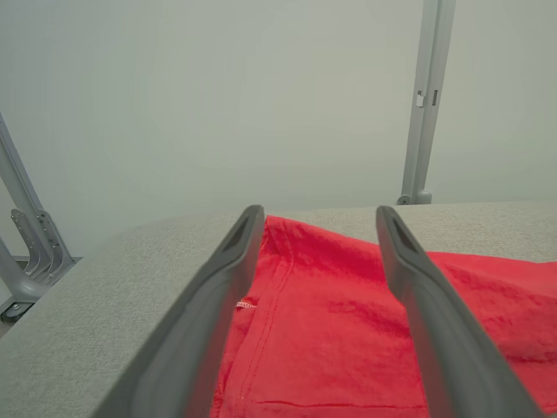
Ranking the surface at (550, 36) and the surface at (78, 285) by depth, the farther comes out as the surface at (550, 36).
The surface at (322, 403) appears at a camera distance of 0.172 meters.
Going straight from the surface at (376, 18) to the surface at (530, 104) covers 0.426 meters.
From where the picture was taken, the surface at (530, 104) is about 0.592 meters away.
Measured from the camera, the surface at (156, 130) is 0.686 meters away.
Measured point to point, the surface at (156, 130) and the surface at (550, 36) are 0.909 meters apart.
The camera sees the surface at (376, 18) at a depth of 0.540 meters.
